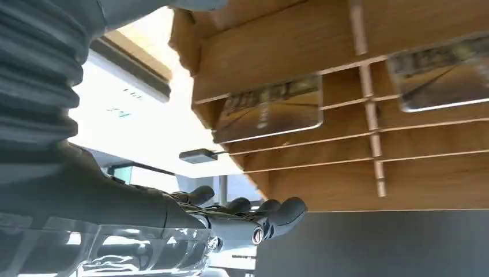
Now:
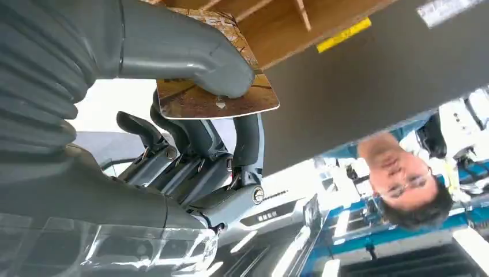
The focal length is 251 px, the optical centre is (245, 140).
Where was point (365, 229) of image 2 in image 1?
out of view
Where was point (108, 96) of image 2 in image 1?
[140, 136]
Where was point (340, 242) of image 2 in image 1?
out of view
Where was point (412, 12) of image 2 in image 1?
out of view
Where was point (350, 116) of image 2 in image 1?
out of view
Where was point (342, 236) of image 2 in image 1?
out of view
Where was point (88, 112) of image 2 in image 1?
[116, 142]
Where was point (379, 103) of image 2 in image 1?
out of view
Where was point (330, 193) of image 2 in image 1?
out of view
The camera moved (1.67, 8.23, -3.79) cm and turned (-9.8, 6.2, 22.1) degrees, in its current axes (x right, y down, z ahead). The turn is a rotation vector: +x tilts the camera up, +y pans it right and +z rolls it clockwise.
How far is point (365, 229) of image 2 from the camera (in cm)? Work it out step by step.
In image 1: out of view, so can't triangulate
Estimated depth ≈ 392.6 cm
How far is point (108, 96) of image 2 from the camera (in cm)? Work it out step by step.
In image 1: (140, 136)
Lens distortion: small
Without the rotation = (140, 136) rotated by (9.8, -6.2, -22.1) degrees = (105, 140)
Disparity in y = 140 - 96 = 44 px
Pixels from centre = 140 - 140 = 0 px
Depth = (focal length · move down - pixels from centre · move ahead) / disparity = (251 · 8.23 - 0 · (-3.79)) / 44 = (2065.73 - 0) / 44 = 2065.73 / 44 = 46.9 cm
